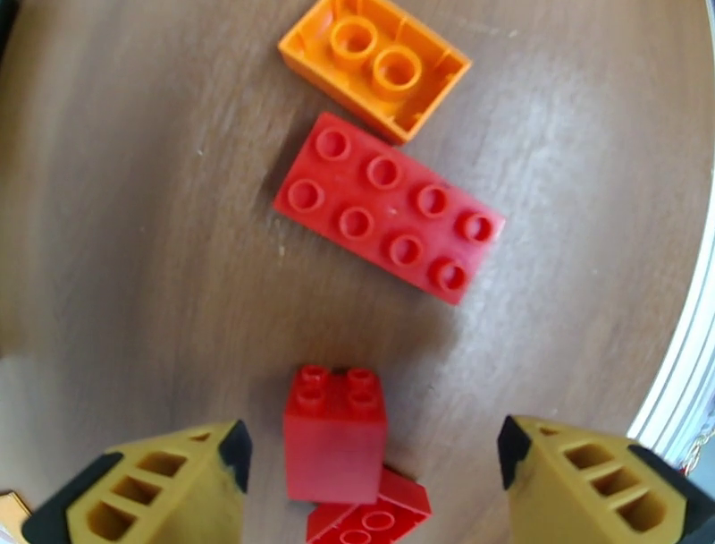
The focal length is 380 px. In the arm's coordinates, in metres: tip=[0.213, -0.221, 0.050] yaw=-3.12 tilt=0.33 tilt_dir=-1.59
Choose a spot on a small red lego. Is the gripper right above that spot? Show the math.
Small red lego: at (335, 438)
Spot straight below the gripper: (371, 419)
Offset right in the picture ≈ -0.010 m
Offset up in the picture ≈ -0.006 m
Picture right, in the arm's axes = (cos(yaw), sin(yaw)) = (cos(-3.12), sin(-3.12)) = (-1.000, -0.022)
Picture up, in the arm's axes = (-sin(yaw), cos(yaw)) = (0.022, -1.000)
Move = offset right × picture right + offset up × picture up = -0.010 × (-1.000, -0.022) + (-0.006) × (0.022, -1.000) = (0.010, 0.006) m
New position = tip + move = (0.213, -0.221) + (0.010, 0.006) = (0.223, -0.215) m
Length of the move = √(0.010² + 0.006²) = 0.012 m
Lined up (within 0.02 m)? 0.012 < 0.02, so yes
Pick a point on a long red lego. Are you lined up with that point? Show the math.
Long red lego: at (390, 219)
Spot straight below the gripper: (371, 419)
Offset right in the picture ≈ 0.005 m
Offset up in the picture ≈ 0.057 m
Picture right, in the arm's axes = (cos(yaw), sin(yaw)) = (cos(-3.12), sin(-3.12)) = (-1.000, -0.022)
Picture up, in the arm's axes = (-sin(yaw), cos(yaw)) = (0.022, -1.000)
Move = offset right × picture right + offset up × picture up = 0.005 × (-1.000, -0.022) + 0.057 × (0.022, -1.000) = (-0.004, -0.057) m
New position = tip + move = (0.213, -0.221) + (-0.004, -0.057) = (0.209, -0.278) m
Length of the move = √((-0.004)² + (-0.057)²) = 0.057 m
Lined up (within 0.02 m)? 0.057 ≥ 0.02, so no
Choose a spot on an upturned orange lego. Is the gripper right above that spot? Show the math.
Upturned orange lego: at (375, 63)
Spot straight below the gripper: (371, 419)
Offset right in the picture ≈ 0.000 m
Offset up in the picture ≈ 0.101 m
Picture right, in the arm's axes = (cos(yaw), sin(yaw)) = (cos(-3.12), sin(-3.12)) = (-1.000, -0.022)
Picture up, in the arm's axes = (-sin(yaw), cos(yaw)) = (0.022, -1.000)
Move = offset right × picture right + offset up × picture up = 0.000 × (-1.000, -0.022) + 0.101 × (0.022, -1.000) = (0.002, -0.101) m
New position = tip + move = (0.213, -0.221) + (0.002, -0.101) = (0.215, -0.322) m
Length of the move = √(0.002² + (-0.101)²) = 0.101 m
Lined up (within 0.02 m)? 0.101 ≥ 0.02, so no
